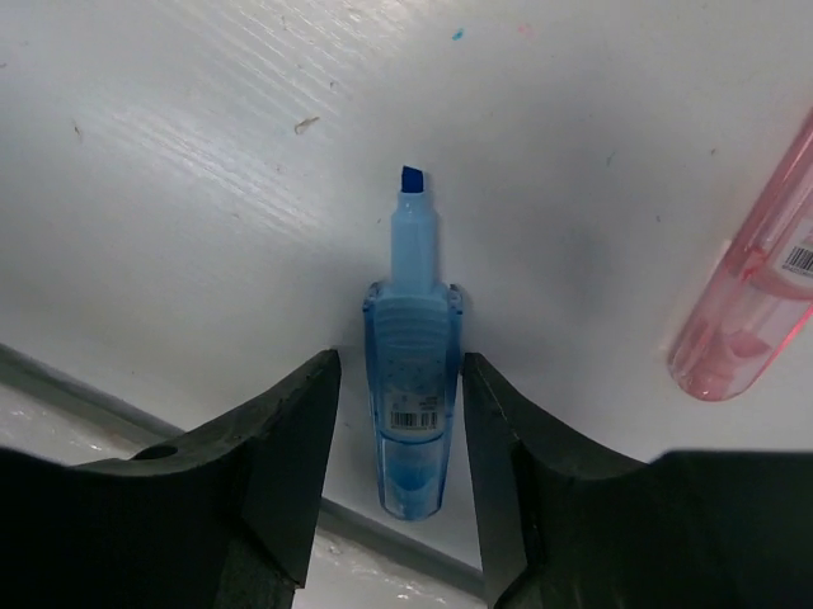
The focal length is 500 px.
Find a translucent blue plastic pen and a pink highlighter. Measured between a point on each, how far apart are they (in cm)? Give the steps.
Translucent blue plastic pen: pixel (413, 314), depth ≈ 13.0 cm
Pink highlighter: pixel (755, 305), depth ≈ 12.5 cm
Difference in the image plane ≈ 8.7 cm
Depth difference = 13.0 - 12.5 = 0.5 cm
Distance = √(difference in the image plane² + depth difference²) = √(8.7² + 0.5²) = 8.7 cm
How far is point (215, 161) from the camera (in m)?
0.13
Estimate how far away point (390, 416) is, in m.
0.14
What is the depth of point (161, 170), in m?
0.13
